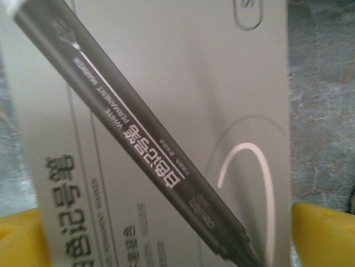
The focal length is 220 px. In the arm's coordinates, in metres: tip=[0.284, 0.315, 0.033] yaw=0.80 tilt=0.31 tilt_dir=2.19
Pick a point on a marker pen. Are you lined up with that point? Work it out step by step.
Marker pen: pixel (139, 133)
Going straight down, the gripper lands at: (180, 213)
Offset right in the picture ≈ -0.014 m
Offset up in the picture ≈ 0.038 m
Picture right, in the arm's axes = (cos(yaw), sin(yaw)) = (cos(0.80), sin(0.80)) = (0.697, 0.717)
Picture up, in the arm's axes = (-sin(yaw), cos(yaw)) = (-0.717, 0.697)
Move = offset right · picture right + offset up · picture up = -0.014 · (0.697, 0.717) + 0.038 · (-0.717, 0.697) = (-0.037, 0.016) m
Goal = tip + move = (0.284, 0.315) + (-0.037, 0.016) = (0.247, 0.331) m
Length of the move = √((-0.037)² + 0.016²) = 0.040 m
Lined up (within 0.02 m)? 0.040 ≥ 0.02, so no
